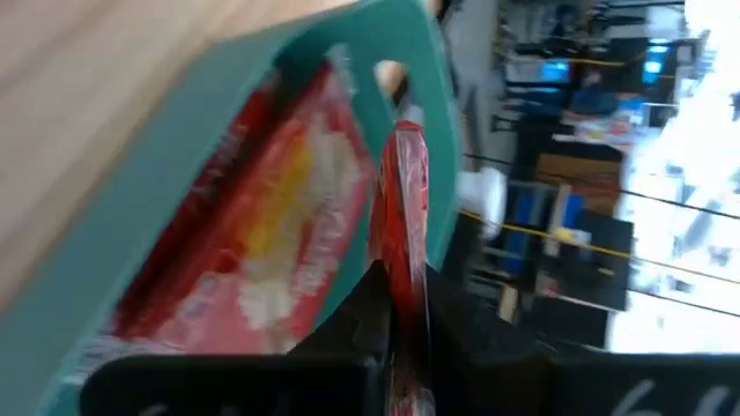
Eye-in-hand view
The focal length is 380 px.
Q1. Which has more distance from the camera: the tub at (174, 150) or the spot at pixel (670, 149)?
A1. Between the spot at pixel (670, 149) and the tub at (174, 150), the greater distance from the camera belongs to the spot at pixel (670, 149).

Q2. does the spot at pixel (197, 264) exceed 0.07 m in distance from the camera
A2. Yes.

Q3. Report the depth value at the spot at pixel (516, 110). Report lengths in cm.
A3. The distance from the camera to the spot at pixel (516, 110) is 430.0 cm.

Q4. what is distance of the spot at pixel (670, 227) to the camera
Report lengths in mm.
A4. The range from the camera to the spot at pixel (670, 227) is 3641 mm.

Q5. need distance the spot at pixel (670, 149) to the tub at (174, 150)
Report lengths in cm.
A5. The straight-line distance between the spot at pixel (670, 149) and the tub at (174, 150) is 477.2 cm.

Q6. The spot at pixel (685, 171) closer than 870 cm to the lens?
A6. Yes.

